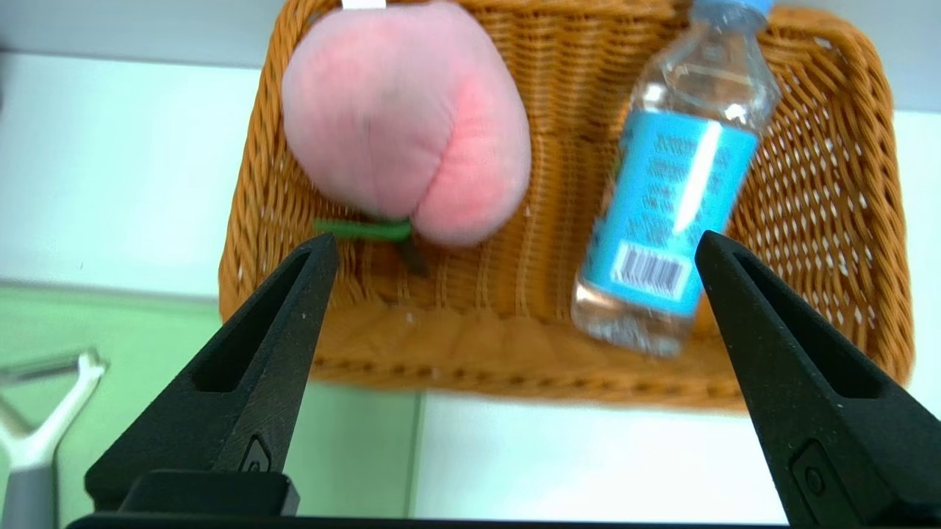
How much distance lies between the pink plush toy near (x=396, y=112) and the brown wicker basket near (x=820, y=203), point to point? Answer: The distance separating the pink plush toy near (x=396, y=112) and the brown wicker basket near (x=820, y=203) is roughly 21.3 cm.
